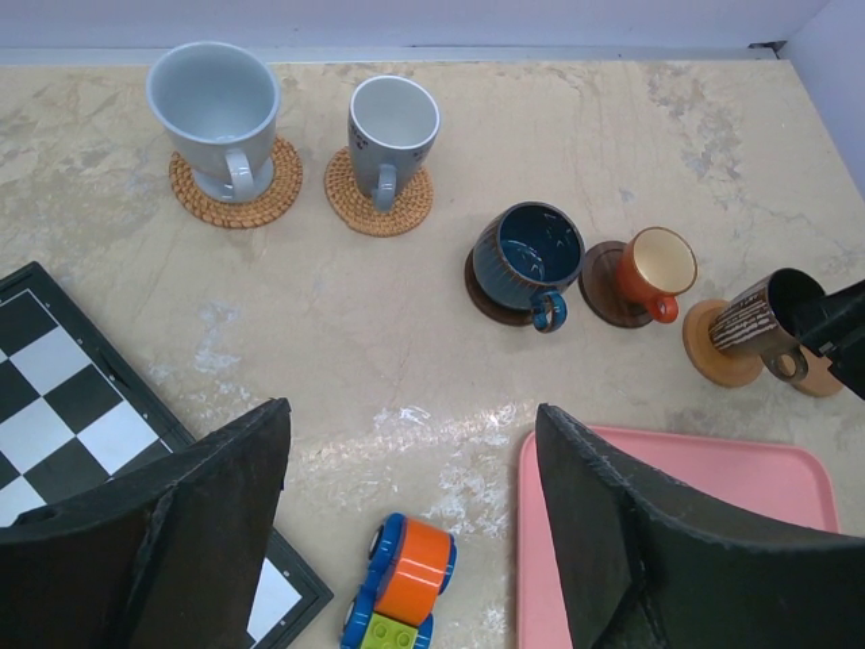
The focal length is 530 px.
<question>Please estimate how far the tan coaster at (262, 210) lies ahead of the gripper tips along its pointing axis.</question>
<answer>29.0 cm.</answer>
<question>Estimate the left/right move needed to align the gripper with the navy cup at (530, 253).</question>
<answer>For the navy cup at (530, 253): 9.2 cm right.</answer>
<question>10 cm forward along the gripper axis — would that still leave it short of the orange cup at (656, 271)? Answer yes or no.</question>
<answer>yes</answer>
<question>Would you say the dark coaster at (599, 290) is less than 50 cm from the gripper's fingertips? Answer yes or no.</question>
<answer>yes</answer>
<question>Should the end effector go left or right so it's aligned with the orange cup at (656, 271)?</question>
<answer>Should be right.</answer>
